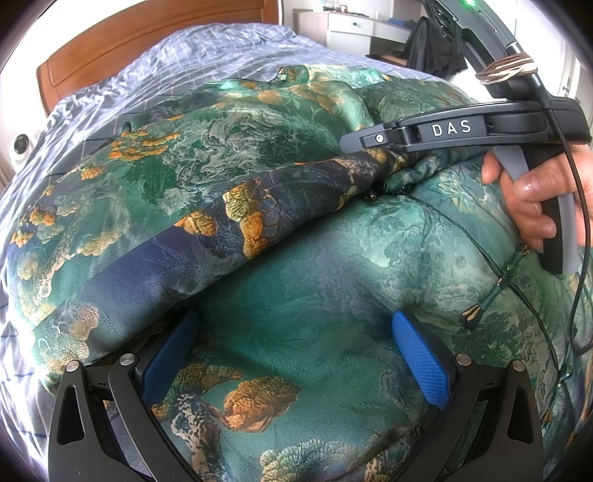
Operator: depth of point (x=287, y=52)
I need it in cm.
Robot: about 63.3 centimeters
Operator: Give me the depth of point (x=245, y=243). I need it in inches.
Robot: about 3.8 inches
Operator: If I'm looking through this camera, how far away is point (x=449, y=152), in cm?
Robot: about 14.9 centimeters
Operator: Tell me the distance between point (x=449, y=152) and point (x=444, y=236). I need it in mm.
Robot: about 89 millimeters
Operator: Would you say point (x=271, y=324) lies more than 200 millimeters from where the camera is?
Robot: no
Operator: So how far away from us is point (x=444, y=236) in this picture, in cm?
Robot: about 11.4 centimeters
